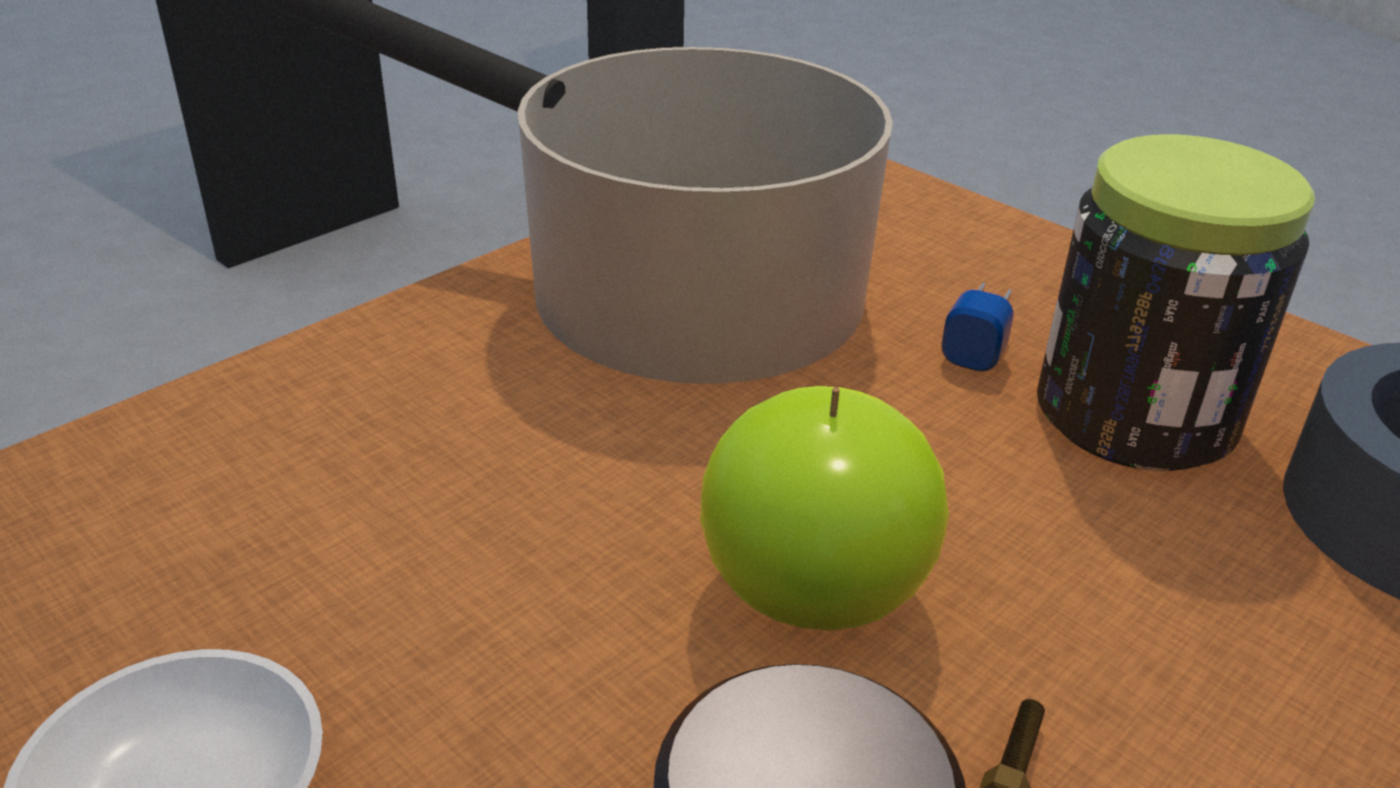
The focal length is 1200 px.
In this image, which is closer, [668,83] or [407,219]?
[668,83]

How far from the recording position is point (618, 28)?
2.440 meters

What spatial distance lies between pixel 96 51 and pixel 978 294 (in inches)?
141.58

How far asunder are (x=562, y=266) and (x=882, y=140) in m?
0.151

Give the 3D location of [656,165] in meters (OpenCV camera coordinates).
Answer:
(-0.023, -0.123, 0.645)

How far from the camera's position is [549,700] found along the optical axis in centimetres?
38.5

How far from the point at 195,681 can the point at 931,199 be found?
48.0 cm

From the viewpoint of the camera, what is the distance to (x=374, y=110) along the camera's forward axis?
2.543 meters

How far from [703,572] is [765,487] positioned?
2.90 inches

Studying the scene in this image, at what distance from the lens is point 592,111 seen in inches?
23.97

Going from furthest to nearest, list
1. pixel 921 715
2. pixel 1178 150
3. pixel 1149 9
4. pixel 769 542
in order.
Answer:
pixel 1149 9 → pixel 1178 150 → pixel 769 542 → pixel 921 715

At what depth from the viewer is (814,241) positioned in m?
0.507

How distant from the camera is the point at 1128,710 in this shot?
0.388 m

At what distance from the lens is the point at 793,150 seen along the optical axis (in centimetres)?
62.8

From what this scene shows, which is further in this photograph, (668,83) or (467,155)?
(467,155)

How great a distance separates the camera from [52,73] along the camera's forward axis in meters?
3.315

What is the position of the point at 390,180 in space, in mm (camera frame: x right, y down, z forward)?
(-684, -472, 2648)
